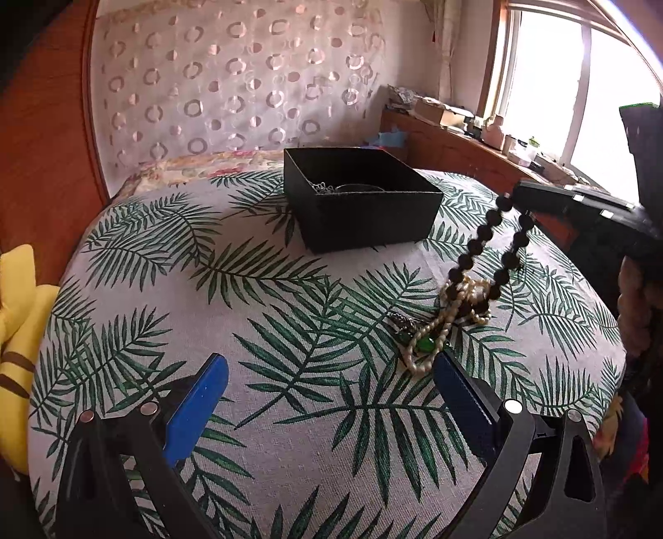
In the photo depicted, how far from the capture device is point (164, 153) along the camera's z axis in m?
1.497

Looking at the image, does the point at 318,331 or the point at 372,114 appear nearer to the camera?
the point at 318,331

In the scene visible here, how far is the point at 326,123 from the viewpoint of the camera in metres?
1.821

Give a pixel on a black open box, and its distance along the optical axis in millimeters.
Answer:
(361, 199), 189 millimeters

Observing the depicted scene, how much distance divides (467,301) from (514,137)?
1680 mm

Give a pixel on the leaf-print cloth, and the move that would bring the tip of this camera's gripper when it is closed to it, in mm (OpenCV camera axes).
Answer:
(290, 290), offset (-29, -28, 55)

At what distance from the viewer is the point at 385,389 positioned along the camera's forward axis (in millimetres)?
138

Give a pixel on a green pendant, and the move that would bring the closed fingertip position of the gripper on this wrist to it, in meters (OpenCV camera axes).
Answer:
(427, 343), offset (0.065, 0.007, 0.029)

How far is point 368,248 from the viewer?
230mm

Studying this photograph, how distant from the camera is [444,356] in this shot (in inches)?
3.91

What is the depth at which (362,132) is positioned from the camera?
195.9cm

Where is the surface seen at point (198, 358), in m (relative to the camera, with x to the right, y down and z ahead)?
(-0.082, 0.047, 0.137)

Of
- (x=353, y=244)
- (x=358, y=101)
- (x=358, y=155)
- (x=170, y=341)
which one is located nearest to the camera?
(x=170, y=341)

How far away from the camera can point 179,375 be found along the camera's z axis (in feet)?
0.416

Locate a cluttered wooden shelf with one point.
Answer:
(477, 141)

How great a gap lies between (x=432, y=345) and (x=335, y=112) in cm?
216.4

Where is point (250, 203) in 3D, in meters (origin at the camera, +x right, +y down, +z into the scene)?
(-0.092, -0.090, 0.272)

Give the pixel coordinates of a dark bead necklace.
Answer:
(489,249)

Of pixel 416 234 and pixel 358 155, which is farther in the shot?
pixel 358 155

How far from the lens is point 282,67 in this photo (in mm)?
1387

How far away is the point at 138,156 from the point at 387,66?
7.181ft

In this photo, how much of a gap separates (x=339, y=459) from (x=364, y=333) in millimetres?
83
